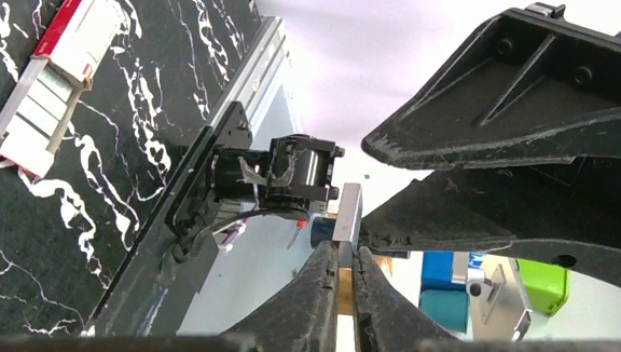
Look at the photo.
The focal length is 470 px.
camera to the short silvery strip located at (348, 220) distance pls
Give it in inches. 5.7 in
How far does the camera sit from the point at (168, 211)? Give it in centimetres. 48.1 cm
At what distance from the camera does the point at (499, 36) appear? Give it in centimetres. 16.7 cm
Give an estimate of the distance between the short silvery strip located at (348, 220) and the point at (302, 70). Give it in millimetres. 666 mm
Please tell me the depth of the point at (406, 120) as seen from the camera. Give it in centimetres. 14.9 cm
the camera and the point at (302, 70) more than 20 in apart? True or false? True
